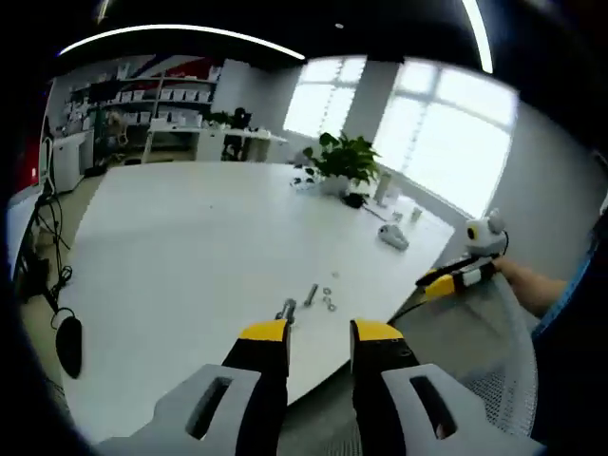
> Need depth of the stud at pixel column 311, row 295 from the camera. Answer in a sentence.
I'd estimate 0.385 meters.
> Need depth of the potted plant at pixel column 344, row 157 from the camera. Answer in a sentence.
I'd estimate 1.048 meters.
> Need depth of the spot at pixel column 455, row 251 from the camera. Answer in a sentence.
I'd estimate 1.915 meters.
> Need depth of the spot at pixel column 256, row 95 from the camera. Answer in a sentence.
I'd estimate 4.399 meters.
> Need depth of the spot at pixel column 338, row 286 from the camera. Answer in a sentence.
I'd estimate 0.487 meters.
